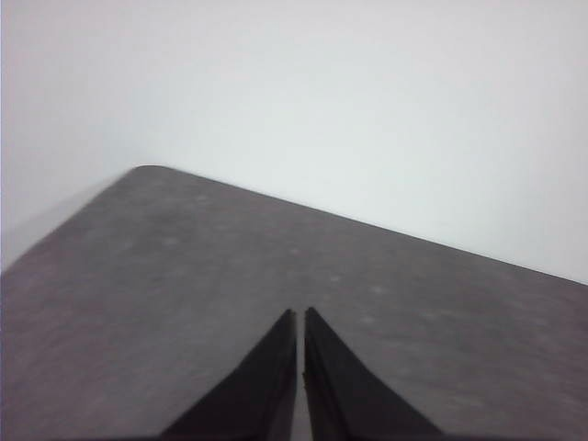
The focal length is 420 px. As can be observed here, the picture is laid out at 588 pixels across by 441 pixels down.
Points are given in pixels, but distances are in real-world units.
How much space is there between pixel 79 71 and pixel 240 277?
442 millimetres

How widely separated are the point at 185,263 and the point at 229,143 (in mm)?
267

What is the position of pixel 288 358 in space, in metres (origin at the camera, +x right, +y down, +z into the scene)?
(-0.003, 0.032, 0.097)

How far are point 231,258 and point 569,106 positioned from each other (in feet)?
1.884

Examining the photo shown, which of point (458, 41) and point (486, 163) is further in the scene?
point (486, 163)

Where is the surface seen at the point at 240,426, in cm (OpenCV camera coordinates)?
(-1.0, 3.4, 6.9)

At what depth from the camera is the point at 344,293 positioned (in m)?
0.578

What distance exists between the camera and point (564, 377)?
55.1 centimetres

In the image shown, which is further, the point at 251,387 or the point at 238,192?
the point at 238,192

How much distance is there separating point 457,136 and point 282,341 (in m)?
0.675

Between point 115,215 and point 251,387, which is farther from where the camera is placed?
point 115,215

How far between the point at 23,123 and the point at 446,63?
0.708m

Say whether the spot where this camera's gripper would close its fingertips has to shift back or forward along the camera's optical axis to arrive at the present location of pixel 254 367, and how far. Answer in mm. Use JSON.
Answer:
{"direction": "back", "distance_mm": 35}

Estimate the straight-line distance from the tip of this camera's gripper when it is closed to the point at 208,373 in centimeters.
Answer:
32.4

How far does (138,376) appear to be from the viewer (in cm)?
38.8

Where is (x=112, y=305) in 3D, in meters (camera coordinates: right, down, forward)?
(-0.204, 0.091, 0.453)

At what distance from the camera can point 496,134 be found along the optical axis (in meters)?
0.690

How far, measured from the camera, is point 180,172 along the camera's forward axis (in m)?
0.760

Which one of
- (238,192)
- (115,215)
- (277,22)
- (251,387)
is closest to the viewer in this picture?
(251,387)

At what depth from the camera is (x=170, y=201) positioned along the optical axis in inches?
26.26

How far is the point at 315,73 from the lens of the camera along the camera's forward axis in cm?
66.7

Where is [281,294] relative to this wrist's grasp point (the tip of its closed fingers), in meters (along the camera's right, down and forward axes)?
(-0.026, 0.066, 0.420)

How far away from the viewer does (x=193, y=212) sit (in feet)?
2.151

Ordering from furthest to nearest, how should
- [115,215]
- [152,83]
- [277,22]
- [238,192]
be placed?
[238,192], [152,83], [277,22], [115,215]

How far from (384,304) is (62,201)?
24.28 inches

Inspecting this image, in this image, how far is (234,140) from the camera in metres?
0.727

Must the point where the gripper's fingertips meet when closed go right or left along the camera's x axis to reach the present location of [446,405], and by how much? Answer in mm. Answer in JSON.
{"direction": "right", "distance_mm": 158}
